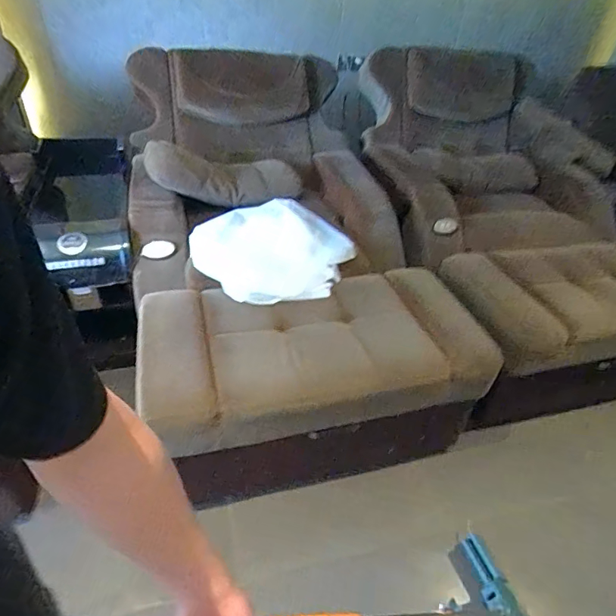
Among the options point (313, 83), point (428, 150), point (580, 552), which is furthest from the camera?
point (428, 150)

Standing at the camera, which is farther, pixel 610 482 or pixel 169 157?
pixel 169 157

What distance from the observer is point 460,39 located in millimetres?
2062

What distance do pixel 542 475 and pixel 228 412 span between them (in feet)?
3.35

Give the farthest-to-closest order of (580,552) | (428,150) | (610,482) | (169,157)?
(428,150) > (169,157) > (610,482) > (580,552)

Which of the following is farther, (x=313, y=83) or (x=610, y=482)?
(x=313, y=83)

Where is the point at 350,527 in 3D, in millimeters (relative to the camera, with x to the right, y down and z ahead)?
(125, 639, 1258)

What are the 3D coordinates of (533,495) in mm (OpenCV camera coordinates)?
(678, 562, 1296)

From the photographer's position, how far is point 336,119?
2.09 metres

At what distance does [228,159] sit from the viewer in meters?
1.67

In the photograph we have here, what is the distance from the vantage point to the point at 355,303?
4.072ft

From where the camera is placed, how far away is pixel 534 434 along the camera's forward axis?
4.722 feet

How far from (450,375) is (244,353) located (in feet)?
1.74

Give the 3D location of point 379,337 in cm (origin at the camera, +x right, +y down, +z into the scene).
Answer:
(19.2, 7.8, 116.1)

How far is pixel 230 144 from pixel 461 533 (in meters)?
1.58

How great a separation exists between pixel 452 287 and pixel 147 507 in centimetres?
122.8

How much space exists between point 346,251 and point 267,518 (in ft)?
2.79

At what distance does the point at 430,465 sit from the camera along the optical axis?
55.84 inches

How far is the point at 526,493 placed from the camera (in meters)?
1.30

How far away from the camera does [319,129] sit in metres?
1.98

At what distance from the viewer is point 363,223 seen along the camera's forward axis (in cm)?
164.5

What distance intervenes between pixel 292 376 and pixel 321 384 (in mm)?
73
